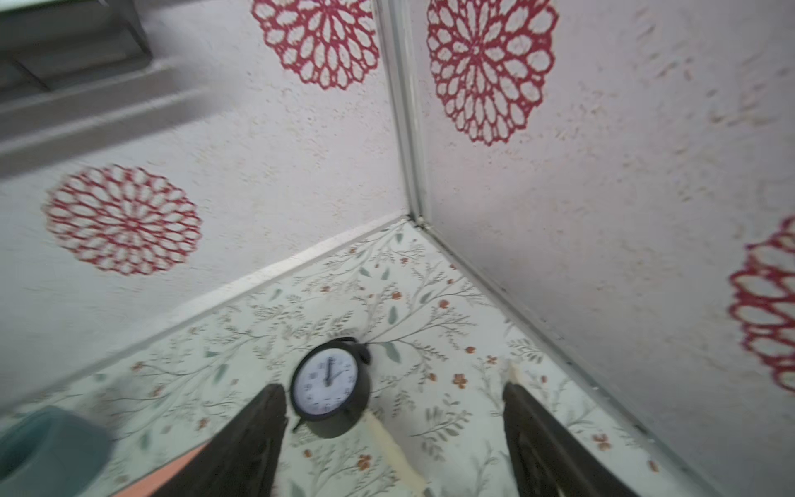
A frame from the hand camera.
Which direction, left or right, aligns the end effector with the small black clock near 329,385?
Left

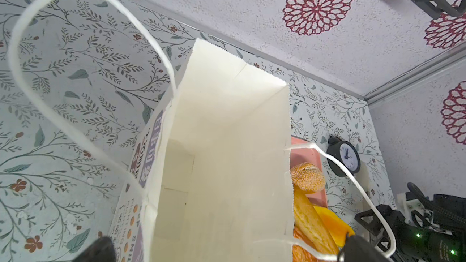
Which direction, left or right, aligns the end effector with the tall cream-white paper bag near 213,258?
Left

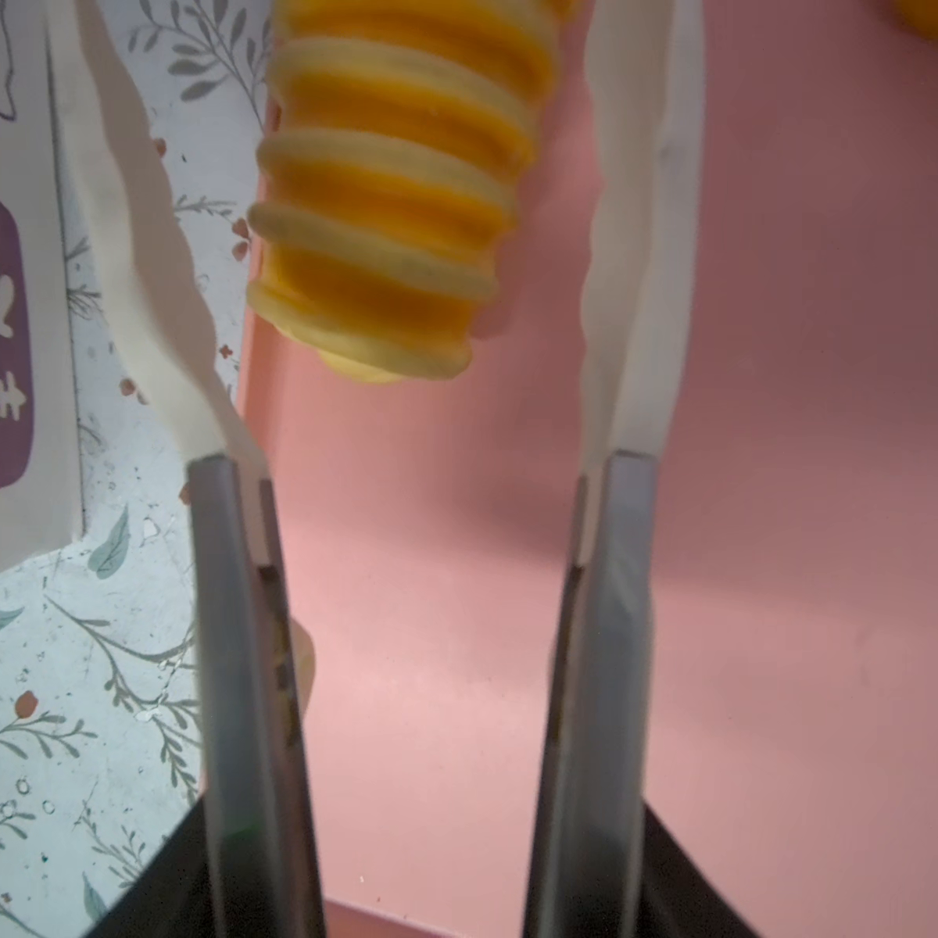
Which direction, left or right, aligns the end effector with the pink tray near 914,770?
Right

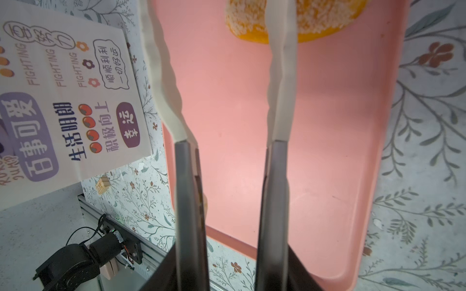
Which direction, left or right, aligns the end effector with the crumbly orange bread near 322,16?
Right

